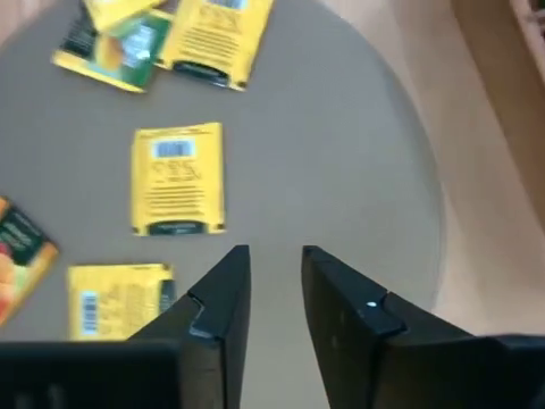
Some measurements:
<question>Who's farther from the camera here, the point at column 75, row 389 or the point at column 36, row 286?</question>
<answer>point at column 36, row 286</answer>
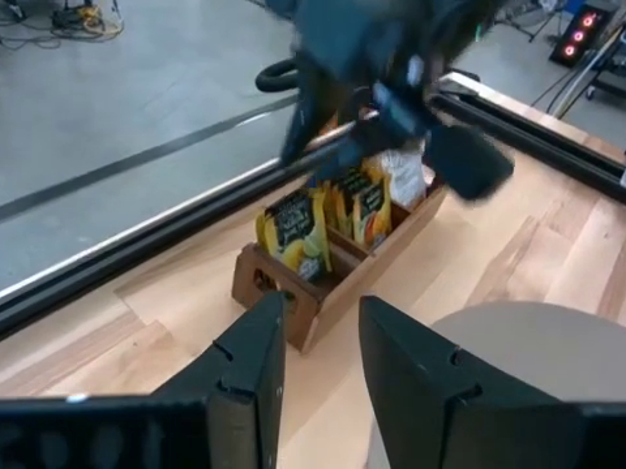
<question>Who's farther from the camera here, the point at column 28, row 351 or the point at column 41, row 59?</question>
<answer>point at column 41, row 59</answer>
